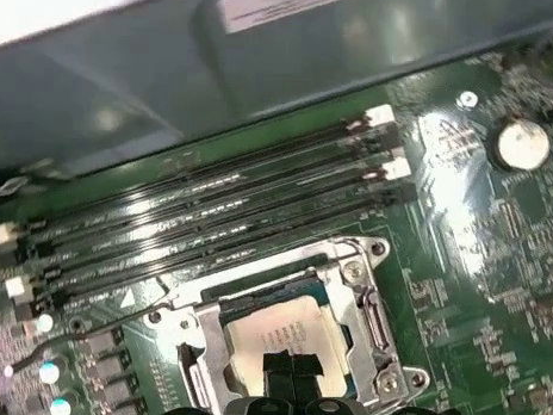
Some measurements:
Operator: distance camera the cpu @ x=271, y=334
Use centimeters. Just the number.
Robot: 18.6
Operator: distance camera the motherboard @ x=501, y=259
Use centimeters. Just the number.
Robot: 19.6
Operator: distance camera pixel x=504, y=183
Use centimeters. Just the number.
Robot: 19.5
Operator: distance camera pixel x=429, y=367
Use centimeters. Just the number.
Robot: 19.7
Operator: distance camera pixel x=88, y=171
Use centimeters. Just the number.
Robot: 19.2
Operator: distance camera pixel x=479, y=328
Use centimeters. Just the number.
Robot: 19.7
